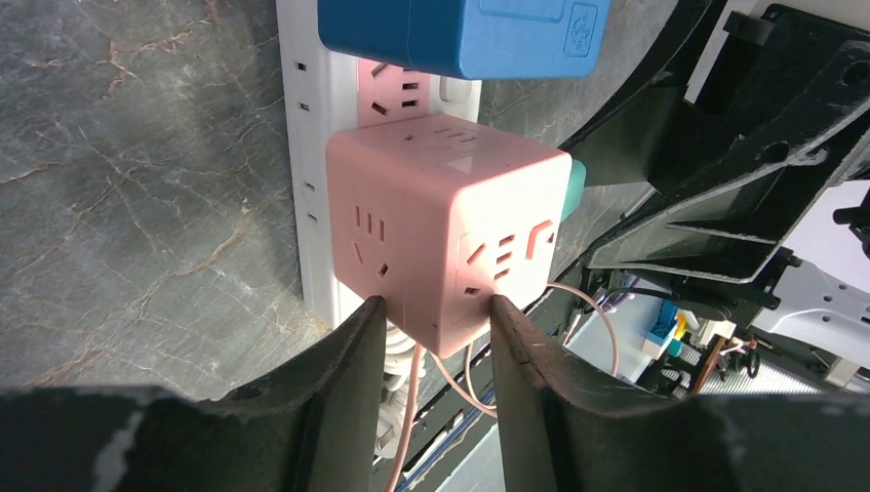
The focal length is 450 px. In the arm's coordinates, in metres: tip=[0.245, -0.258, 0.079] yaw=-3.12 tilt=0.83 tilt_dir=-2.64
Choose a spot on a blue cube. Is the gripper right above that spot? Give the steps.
Blue cube: at (472, 40)
Where the gripper would land: (436, 302)
Gap right in the image ≈ -0.005 m, after correcting for the viewing angle (in raw pixels, the point is right of the landing spot)
Gap up in the image ≈ 0.082 m
Image right, in the arm's axes = (cos(yaw), sin(yaw)) = (cos(-3.12), sin(-3.12)) = (-1.000, -0.022)
Image up, in the arm's axes = (-sin(yaw), cos(yaw)) = (0.022, -1.000)
Move = gap right · image right + gap up · image up = -0.005 · (-1.000, -0.022) + 0.082 · (0.022, -1.000) = (0.007, -0.082) m
Target = tip + move = (0.245, -0.258) + (0.007, -0.082) = (0.252, -0.340) m
Length of the move = √(0.007² + (-0.082)²) = 0.082 m
Lined up (within 0.02 m)? 0.082 ≥ 0.02, so no
